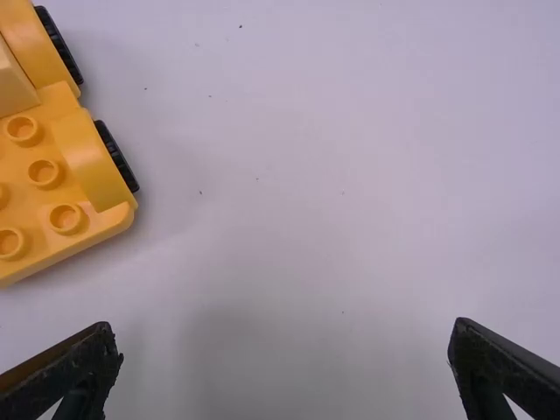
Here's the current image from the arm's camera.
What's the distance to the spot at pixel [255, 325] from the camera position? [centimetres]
About 12.3 cm.
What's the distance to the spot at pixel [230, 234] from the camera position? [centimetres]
About 13.0 cm.
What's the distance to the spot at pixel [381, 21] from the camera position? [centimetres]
About 17.4 cm.
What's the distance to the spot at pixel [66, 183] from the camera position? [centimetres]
About 10.2 cm.
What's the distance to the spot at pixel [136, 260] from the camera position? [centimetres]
About 12.1 cm.
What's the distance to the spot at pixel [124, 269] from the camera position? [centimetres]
About 12.0 cm.
